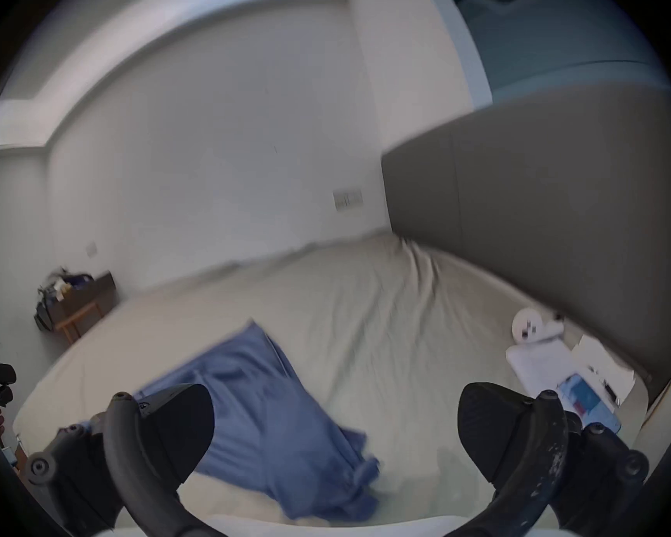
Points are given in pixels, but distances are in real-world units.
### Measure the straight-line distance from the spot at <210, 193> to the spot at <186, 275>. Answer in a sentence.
A string stretched from the spot at <210, 193> to the spot at <186, 275> would measure 0.592 m.

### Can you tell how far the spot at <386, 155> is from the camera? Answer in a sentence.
The z-distance from the camera to the spot at <386, 155> is 1.083 m.

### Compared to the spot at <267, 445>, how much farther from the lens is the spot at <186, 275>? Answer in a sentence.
With the spot at <267, 445> set to zero depth, the spot at <186, 275> sits at 1.077 m.

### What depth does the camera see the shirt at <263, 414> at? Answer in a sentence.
In camera coordinates, the shirt at <263, 414> has a depth of 0.311 m.

